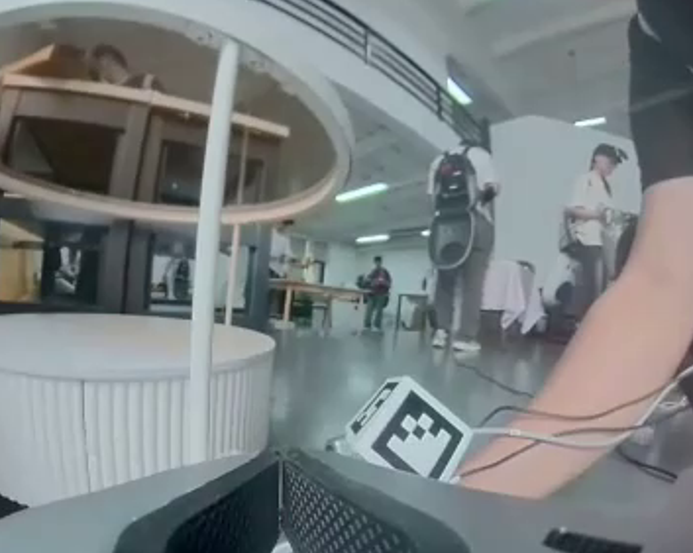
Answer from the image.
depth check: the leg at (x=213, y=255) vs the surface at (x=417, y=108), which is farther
That would be the surface at (x=417, y=108).
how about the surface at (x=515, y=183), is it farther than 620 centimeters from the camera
Nope
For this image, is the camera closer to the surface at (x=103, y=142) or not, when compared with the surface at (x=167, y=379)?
Nope
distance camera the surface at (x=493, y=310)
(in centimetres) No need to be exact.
Roughly 215 centimeters from the viewpoint.
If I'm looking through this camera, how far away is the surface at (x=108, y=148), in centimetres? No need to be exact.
I'd estimate 64 centimeters.
